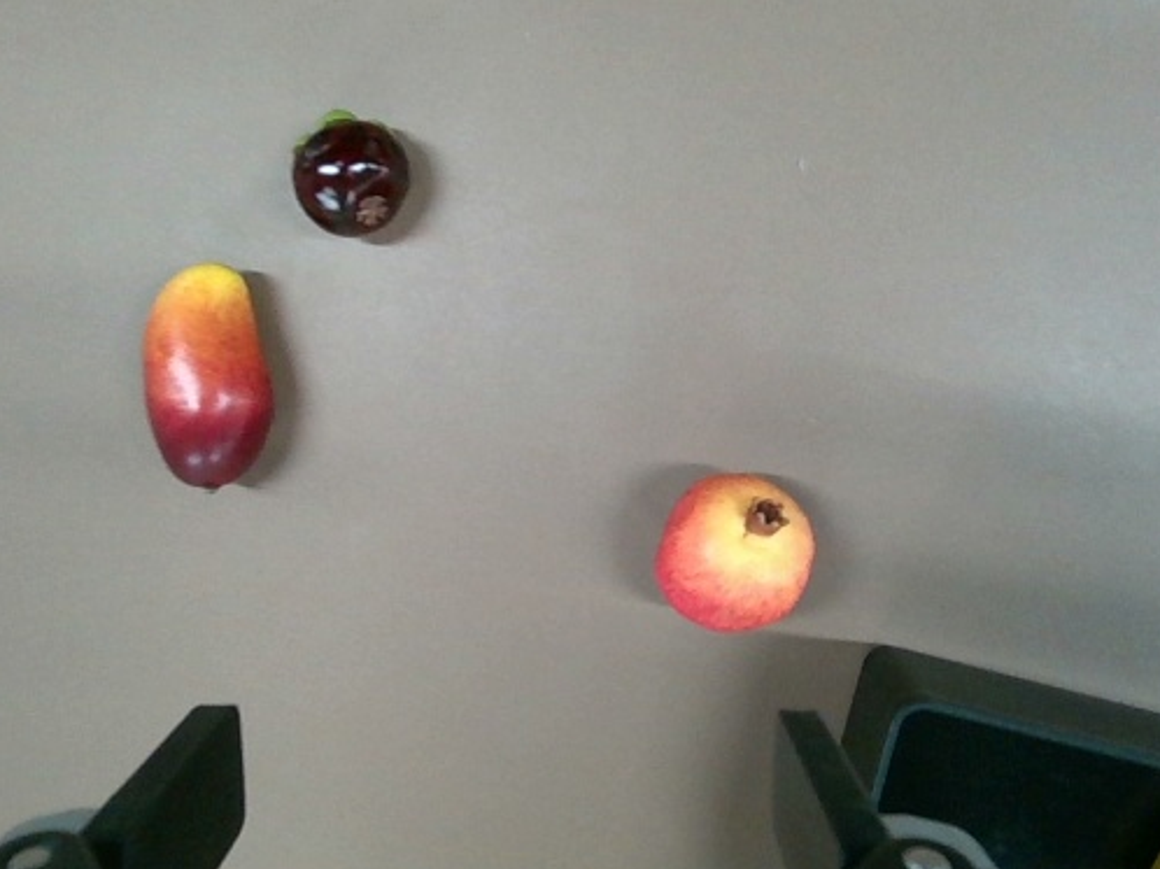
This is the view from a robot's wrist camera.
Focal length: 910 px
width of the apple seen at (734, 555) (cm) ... 7
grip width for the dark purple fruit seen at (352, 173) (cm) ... 6
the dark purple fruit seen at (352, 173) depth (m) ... 0.46
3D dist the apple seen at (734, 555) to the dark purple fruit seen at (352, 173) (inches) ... 11
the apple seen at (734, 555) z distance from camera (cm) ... 42
